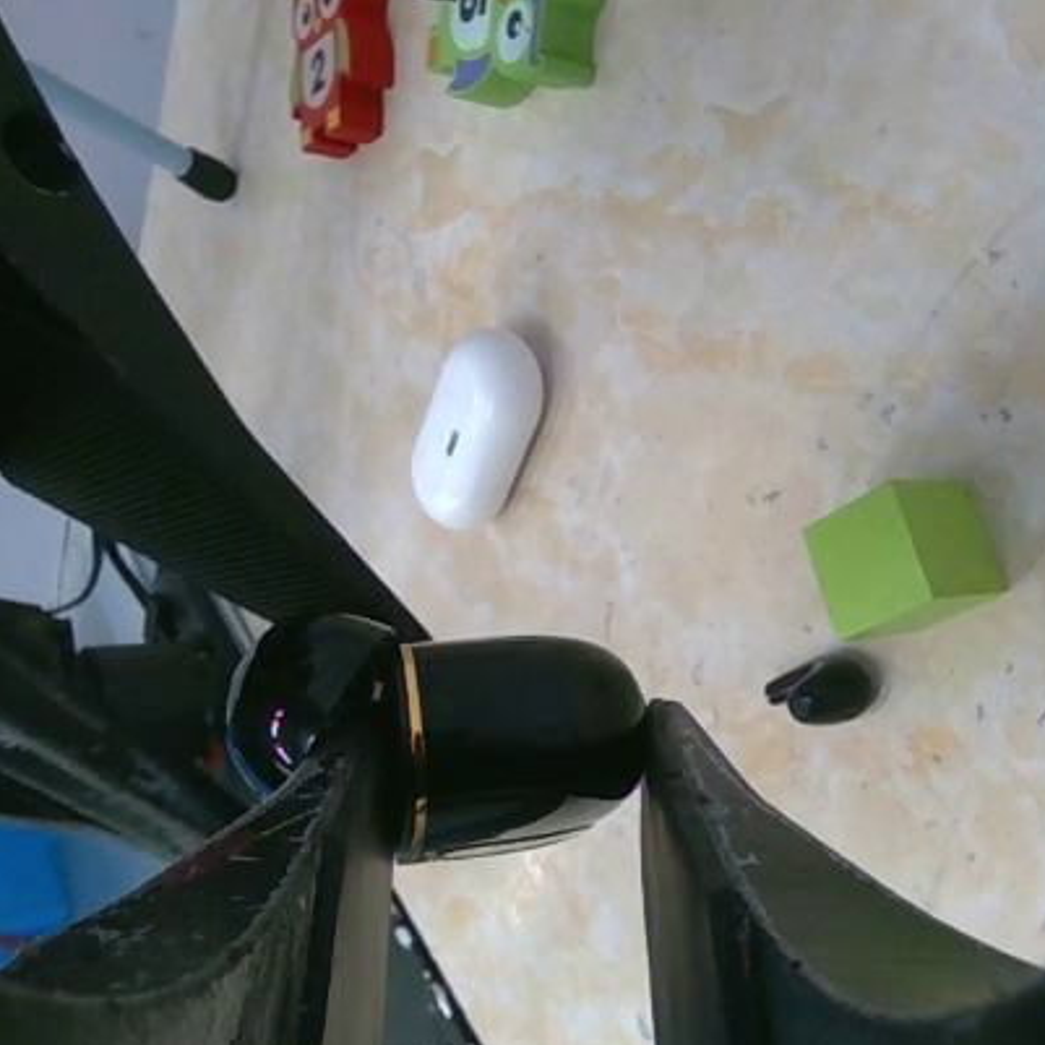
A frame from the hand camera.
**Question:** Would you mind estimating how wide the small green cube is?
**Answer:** 0.035 meters

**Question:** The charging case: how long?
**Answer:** 0.065 meters

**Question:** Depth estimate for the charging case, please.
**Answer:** 0.341 meters

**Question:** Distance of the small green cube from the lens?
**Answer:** 0.216 meters

